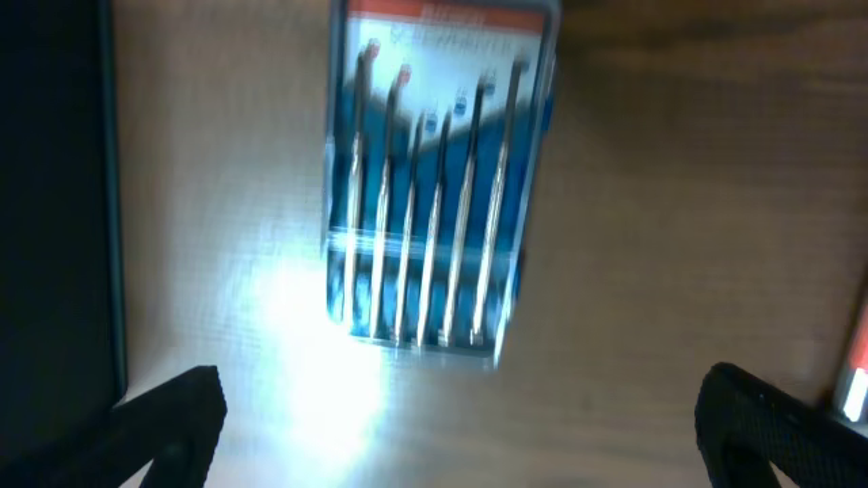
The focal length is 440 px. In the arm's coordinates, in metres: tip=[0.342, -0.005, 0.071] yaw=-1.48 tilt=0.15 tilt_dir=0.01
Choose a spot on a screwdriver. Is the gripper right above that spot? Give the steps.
Screwdriver: pixel (490, 241)
Spot straight below the gripper: (428, 279)
Offset right in the picture ≈ 0.023 m
Offset up in the picture ≈ 0.014 m
Picture right, in the arm's axes = (cos(yaw), sin(yaw)) = (cos(-1.48), sin(-1.48)) = (0.091, -0.996)
Picture up, in the arm's axes = (-sin(yaw), cos(yaw)) = (0.996, 0.091)
Move = offset right · picture right + offset up · picture up = 0.023 · (0.091, -0.996) + 0.014 · (0.996, 0.091) = (0.016, -0.022) m
Goal = tip + move = (0.342, -0.005) + (0.016, -0.022) = (0.358, -0.027) m
Length of the move = √(0.016² + (-0.022)²) = 0.027 m
Lined up (within 0.02 m)? 0.027 ≥ 0.02, so no
